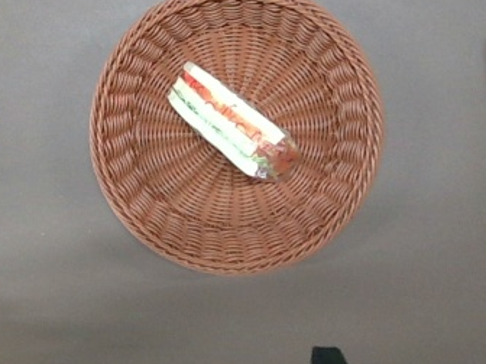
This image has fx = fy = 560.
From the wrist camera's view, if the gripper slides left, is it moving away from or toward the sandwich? away from
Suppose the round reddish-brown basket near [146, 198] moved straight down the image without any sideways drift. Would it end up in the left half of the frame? yes
